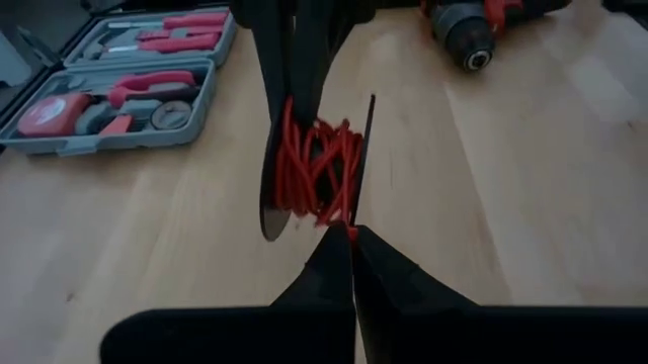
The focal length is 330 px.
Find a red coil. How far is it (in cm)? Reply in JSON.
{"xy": [300, 168], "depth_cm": 12.5}
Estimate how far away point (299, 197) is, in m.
0.13
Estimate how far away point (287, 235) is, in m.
0.26
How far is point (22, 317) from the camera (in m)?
0.23
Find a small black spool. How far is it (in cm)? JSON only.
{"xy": [273, 216], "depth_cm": 13.8}
